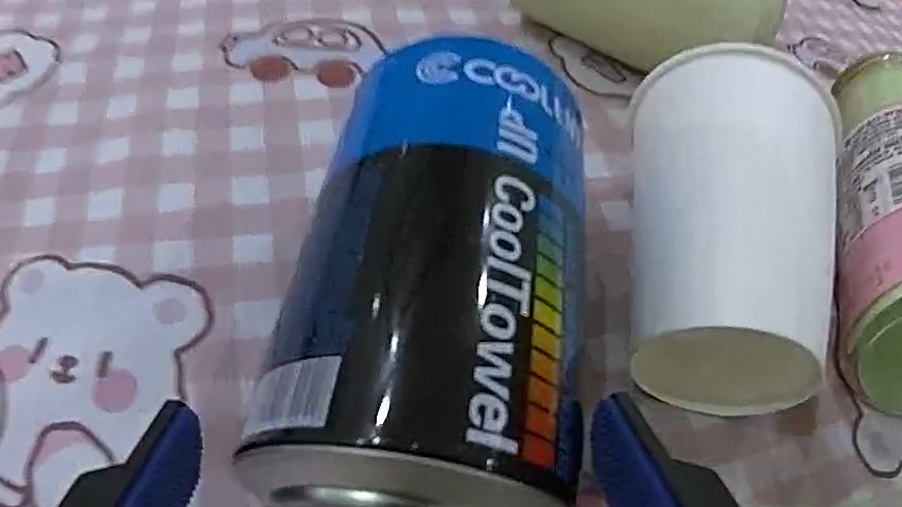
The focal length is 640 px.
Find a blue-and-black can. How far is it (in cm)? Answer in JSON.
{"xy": [413, 428], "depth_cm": 9.0}
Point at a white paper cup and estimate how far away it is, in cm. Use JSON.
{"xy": [736, 134], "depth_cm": 14.8}
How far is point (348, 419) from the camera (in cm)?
9.2
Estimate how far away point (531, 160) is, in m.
0.128
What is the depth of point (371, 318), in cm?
10.3
